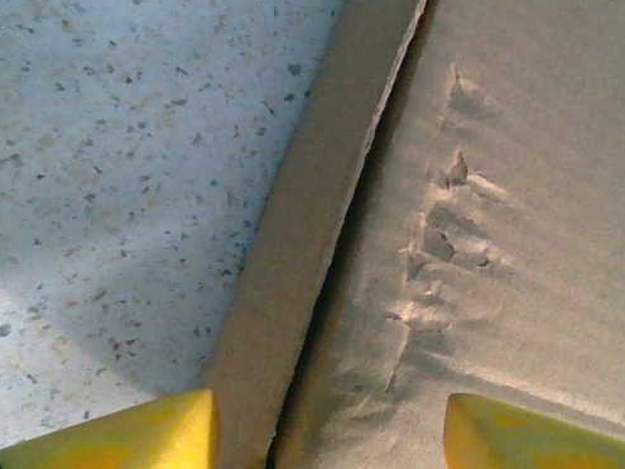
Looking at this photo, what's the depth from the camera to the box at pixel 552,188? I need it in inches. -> approximately 6.0 inches
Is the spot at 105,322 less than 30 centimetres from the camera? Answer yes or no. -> yes
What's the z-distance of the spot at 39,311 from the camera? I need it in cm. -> approximately 13.0 centimetres
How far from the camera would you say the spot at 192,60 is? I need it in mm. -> approximately 142 millimetres
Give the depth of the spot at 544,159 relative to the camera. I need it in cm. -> approximately 14.9 centimetres
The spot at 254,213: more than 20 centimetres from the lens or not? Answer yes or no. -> no
